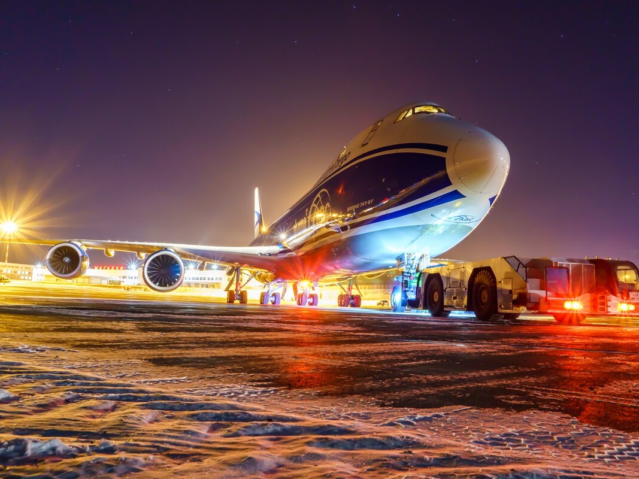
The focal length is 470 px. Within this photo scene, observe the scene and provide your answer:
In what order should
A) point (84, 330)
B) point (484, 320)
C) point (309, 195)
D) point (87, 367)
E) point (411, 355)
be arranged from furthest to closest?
point (309, 195) > point (484, 320) > point (84, 330) > point (411, 355) > point (87, 367)

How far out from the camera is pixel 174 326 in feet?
26.1

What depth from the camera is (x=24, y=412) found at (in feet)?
7.16

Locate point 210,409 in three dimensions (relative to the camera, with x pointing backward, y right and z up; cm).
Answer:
(-237, -55, -86)

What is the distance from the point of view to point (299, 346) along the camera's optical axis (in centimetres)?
558

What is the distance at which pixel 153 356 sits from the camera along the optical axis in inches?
173

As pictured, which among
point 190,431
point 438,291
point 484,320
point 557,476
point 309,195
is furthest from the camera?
point 309,195

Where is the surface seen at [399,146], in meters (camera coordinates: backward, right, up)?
(-14.61, 2.49, 2.89)

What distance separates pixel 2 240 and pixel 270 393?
19.5m

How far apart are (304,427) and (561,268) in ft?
40.8

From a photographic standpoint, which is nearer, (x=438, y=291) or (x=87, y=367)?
(x=87, y=367)

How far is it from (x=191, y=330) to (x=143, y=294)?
4472 centimetres

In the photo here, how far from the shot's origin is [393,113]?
1622cm

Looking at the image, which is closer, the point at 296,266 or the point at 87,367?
the point at 87,367

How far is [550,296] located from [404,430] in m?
11.8

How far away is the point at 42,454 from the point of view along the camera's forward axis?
1623mm

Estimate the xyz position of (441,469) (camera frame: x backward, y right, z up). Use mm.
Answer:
(-1630, 427, -802)

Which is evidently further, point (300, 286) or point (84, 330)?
point (300, 286)

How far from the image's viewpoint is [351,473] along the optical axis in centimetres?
158

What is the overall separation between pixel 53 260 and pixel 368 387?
68.8ft

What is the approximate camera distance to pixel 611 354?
580cm

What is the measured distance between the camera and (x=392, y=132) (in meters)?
15.3

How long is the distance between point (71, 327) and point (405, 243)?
11051 millimetres
